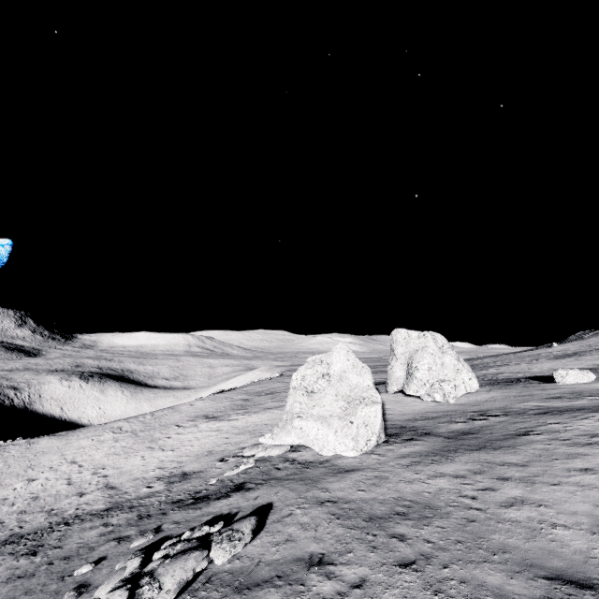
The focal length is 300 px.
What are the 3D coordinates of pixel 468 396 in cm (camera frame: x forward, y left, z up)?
(2419, -1364, -782)

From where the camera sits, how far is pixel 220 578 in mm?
8180

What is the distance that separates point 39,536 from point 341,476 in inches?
647

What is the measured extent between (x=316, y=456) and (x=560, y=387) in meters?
20.5

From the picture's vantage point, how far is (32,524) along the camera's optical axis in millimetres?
17828

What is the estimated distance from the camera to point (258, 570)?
8.16m

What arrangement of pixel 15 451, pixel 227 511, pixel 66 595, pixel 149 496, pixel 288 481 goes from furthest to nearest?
1. pixel 15 451
2. pixel 149 496
3. pixel 288 481
4. pixel 227 511
5. pixel 66 595

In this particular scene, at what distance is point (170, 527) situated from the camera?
12.4m

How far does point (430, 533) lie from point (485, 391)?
1994 cm

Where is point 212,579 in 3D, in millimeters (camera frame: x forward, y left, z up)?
(8219, 2376, -7692)

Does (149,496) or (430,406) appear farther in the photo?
(430,406)

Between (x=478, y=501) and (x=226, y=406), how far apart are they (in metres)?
33.7

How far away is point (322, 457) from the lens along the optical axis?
15.9 m

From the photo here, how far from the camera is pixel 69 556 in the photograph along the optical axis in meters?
12.4

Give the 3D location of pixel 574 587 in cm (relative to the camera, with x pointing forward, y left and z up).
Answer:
(612, -561, -588)

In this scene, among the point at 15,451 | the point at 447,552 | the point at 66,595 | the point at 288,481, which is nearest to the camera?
the point at 447,552

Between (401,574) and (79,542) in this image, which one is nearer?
(401,574)

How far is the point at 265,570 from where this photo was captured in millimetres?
8102

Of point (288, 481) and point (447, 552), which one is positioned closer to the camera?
point (447, 552)

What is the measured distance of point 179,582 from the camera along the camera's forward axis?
7.87 metres

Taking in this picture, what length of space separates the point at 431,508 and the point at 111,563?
11.3m

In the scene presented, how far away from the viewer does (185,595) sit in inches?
307

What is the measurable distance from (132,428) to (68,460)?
7.28 metres
